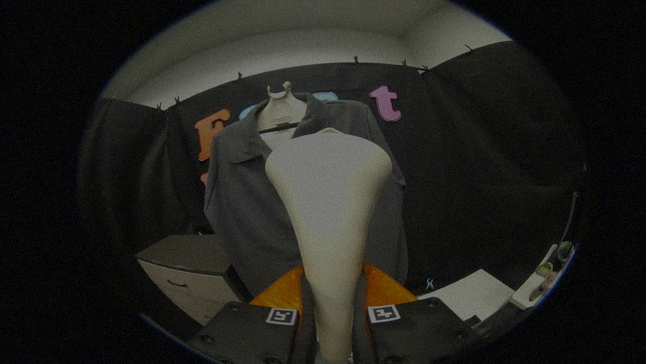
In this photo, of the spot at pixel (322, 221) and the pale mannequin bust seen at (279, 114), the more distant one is the pale mannequin bust seen at (279, 114).
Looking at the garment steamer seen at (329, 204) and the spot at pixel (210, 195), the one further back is the spot at pixel (210, 195).
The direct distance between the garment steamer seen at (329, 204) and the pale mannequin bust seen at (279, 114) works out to 0.355m.
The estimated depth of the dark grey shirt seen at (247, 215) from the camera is 0.369m.
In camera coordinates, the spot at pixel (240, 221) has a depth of 0.368m.
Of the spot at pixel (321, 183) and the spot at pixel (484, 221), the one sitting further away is the spot at pixel (484, 221).
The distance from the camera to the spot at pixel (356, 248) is 0.106m.
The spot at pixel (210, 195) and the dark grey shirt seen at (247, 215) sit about 0.110m from each other.
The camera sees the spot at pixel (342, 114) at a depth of 0.369m.
